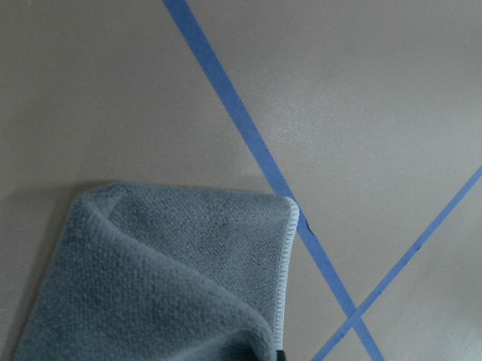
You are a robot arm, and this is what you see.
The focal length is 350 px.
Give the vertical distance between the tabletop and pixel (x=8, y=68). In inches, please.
0.0 inches

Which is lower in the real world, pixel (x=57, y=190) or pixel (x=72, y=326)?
pixel (x=57, y=190)

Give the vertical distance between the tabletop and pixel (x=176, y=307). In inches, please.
1.7 inches

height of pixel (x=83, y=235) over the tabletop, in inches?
0.6 inches

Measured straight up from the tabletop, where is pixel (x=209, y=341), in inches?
2.2 inches

